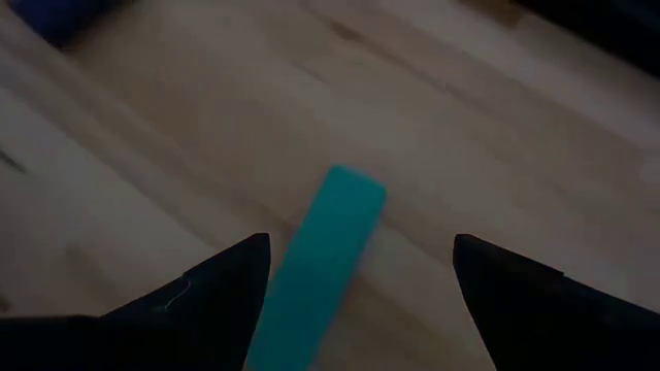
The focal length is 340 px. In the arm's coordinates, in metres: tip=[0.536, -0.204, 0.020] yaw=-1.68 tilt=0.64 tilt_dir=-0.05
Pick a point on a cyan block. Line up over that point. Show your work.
Cyan block: at (315, 271)
Going straight down, the gripper lands at: (362, 249)
Error right in the image ≈ -0.018 m
Error up in the image ≈ -0.009 m
Image right, in the arm's axes = (cos(yaw), sin(yaw)) = (cos(-1.68), sin(-1.68)) = (-0.109, -0.994)
Image up, in the arm's axes = (-sin(yaw), cos(yaw)) = (0.994, -0.109)
Move = error right × image right + error up × image up = -0.018 × (-0.109, -0.994) + (-0.009) × (0.994, -0.109) = (-0.007, 0.019) m
New position = tip + move = (0.536, -0.204) + (-0.007, 0.019) = (0.529, -0.185) m
Distance to move = √((-0.007)² + 0.019²) = 0.02025 m
Lined up already (within 0.02 m)? 0.02025 ≥ 0.02, so no
